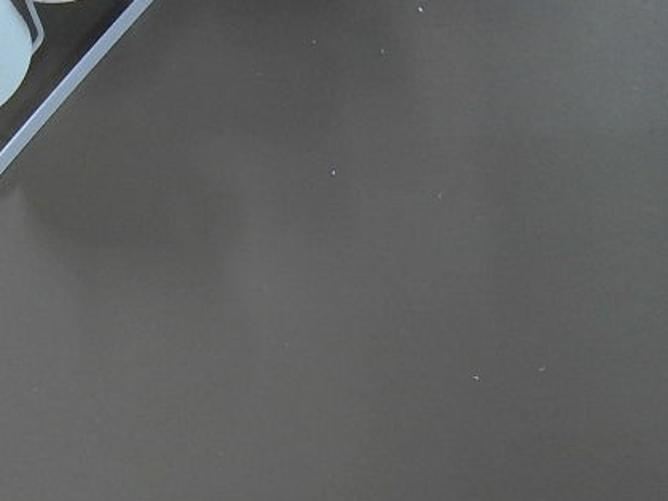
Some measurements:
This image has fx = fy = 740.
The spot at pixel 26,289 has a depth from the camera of 0.378m.
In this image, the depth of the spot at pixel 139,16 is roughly 0.419m.
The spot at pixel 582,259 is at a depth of 0.415m.
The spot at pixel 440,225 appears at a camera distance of 0.411m.
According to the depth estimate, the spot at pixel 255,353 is 0.384m from the camera.
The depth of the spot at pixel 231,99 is 0.414m.
